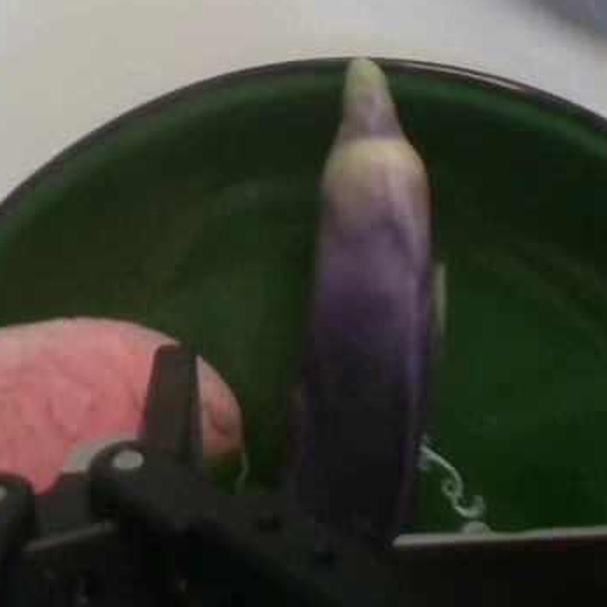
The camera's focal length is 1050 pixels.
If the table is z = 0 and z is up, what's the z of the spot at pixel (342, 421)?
Measured up from the table, the spot at pixel (342, 421) is at 0.041 m.
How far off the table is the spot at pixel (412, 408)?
Measured up from the table, the spot at pixel (412, 408) is at 0.038 m.
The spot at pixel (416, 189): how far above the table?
Relative to the table, the height of the spot at pixel (416, 189) is 0.041 m.
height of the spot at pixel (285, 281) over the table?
Measured up from the table, the spot at pixel (285, 281) is at 0.000 m.
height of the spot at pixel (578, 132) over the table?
Measured up from the table, the spot at pixel (578, 132) is at 0.031 m.
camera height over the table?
The lens's height over the table is 0.254 m.
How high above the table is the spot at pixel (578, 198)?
Measured up from the table, the spot at pixel (578, 198) is at 0.021 m.
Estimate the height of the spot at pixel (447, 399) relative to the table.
Measured up from the table, the spot at pixel (447, 399) is at 0.000 m.
